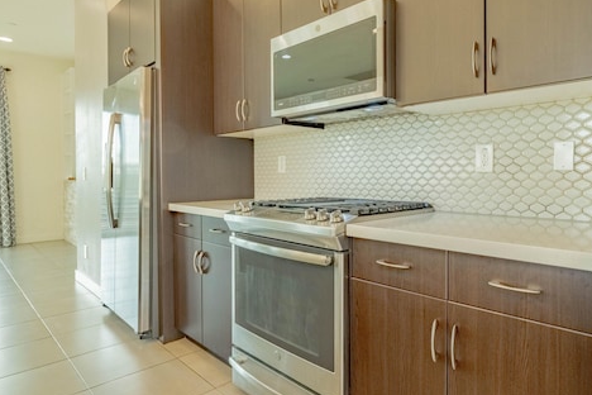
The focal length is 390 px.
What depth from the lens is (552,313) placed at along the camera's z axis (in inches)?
35.8

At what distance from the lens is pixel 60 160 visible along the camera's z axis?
6.73 meters

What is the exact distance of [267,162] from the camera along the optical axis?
2.87 metres

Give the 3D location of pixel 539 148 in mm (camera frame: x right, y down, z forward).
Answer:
(946, -189, 1406)

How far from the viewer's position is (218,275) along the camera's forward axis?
222 centimetres

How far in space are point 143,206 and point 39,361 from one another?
102 centimetres

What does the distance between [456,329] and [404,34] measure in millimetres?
1116

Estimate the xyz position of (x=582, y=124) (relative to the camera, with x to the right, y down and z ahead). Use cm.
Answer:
(103, -26, 129)

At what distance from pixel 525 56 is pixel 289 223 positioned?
1021 millimetres

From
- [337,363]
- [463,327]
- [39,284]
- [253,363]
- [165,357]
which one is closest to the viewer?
[463,327]

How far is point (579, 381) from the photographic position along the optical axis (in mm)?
872

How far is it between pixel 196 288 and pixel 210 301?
177 millimetres

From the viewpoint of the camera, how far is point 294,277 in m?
1.60

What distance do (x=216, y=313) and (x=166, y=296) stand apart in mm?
536

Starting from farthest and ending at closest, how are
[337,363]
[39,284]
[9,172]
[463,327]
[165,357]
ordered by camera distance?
[9,172], [39,284], [165,357], [337,363], [463,327]

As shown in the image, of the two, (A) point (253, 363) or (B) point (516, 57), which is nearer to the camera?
(B) point (516, 57)

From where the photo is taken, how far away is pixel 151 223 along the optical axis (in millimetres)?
2567

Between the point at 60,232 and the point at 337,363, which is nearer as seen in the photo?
the point at 337,363

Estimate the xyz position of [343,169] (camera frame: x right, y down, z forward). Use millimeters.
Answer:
(282, -167, 2240)

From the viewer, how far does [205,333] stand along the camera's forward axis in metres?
2.35

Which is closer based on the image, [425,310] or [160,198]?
[425,310]

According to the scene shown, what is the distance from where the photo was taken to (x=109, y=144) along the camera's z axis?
9.27ft

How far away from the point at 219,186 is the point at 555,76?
2185 millimetres
